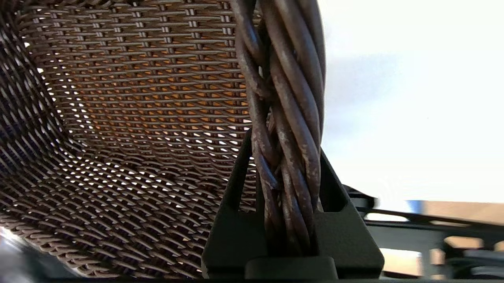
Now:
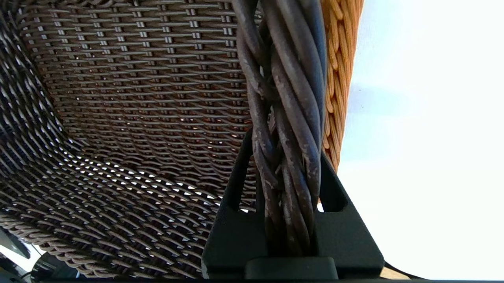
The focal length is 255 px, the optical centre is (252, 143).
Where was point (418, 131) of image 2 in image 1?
[351, 65]
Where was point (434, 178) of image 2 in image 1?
[379, 103]
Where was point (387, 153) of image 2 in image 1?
[336, 91]
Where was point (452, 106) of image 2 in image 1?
[367, 37]
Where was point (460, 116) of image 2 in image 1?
[377, 43]
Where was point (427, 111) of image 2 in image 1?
[352, 46]
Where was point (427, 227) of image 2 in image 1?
[391, 152]
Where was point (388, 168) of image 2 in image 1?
[340, 104]
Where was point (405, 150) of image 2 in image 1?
[348, 84]
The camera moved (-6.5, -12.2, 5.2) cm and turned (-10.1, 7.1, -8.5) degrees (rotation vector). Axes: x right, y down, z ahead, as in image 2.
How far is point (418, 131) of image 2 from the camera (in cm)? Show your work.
Same point in image 1: (351, 65)
Lens distortion: small
Corrected for the turn = (351, 65) rotated by (10.1, -7.1, 8.5) degrees = (335, 31)
Parallax in y = 31 - 131 = -100 px
Pixels from centre = 31 - 143 = -112 px
Depth = (focal length * move down - pixels from centre * move ahead) / parallax = (255 * (-12.2) - (-112) * 5.2) / (-100) = (-3111 - (-582.4)) / (-100) = -2528.6 / (-100) = 25.3 cm
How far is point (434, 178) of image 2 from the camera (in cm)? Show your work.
Same point in image 1: (379, 103)
Lens distortion: small
Corrected for the turn = (379, 103) rotated by (10.1, -7.1, 8.5) degrees = (353, 76)
Parallax in y = 76 - 178 = -102 px
Pixels from centre = 76 - 143 = -67 px
Depth = (focal length * move down - pixels from centre * move ahead) / parallax = (255 * (-12.2) - (-67) * 5.2) / (-102) = (-3111 - (-348.4)) / (-102) = -2762.6 / (-102) = 27.1 cm
